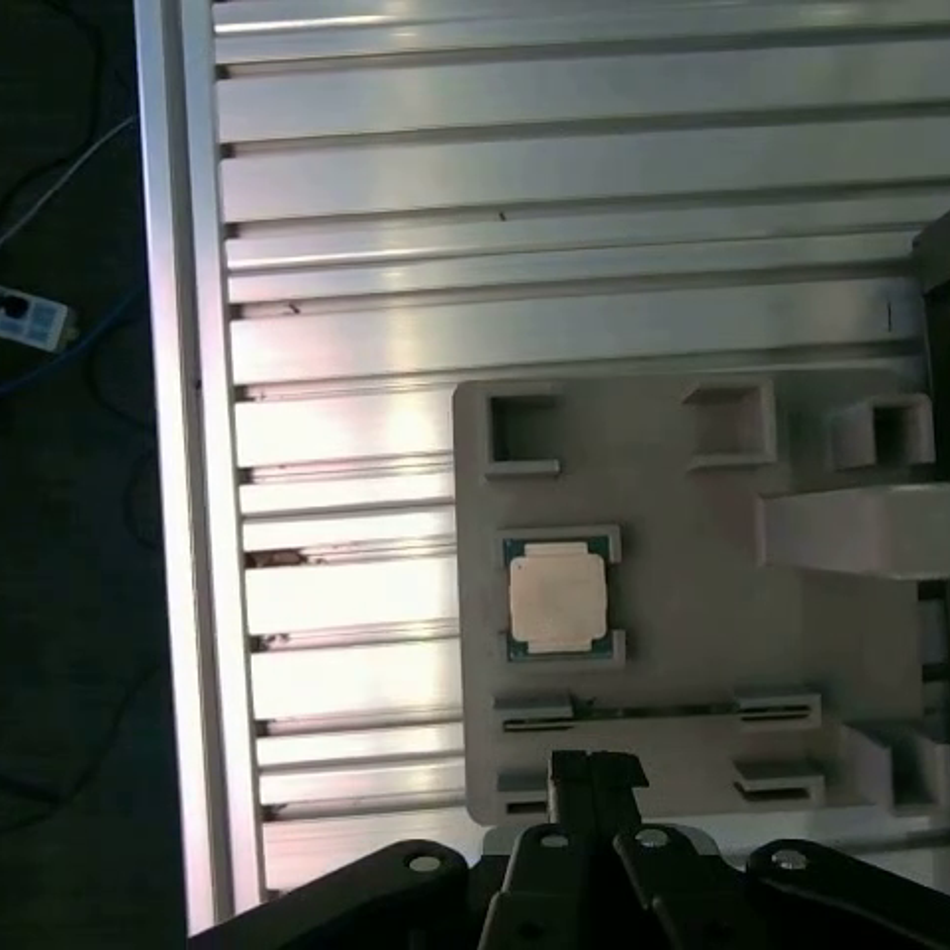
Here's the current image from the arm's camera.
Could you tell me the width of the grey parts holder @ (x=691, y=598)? 21.6 cm
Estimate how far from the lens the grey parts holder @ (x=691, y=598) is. 36.8 cm
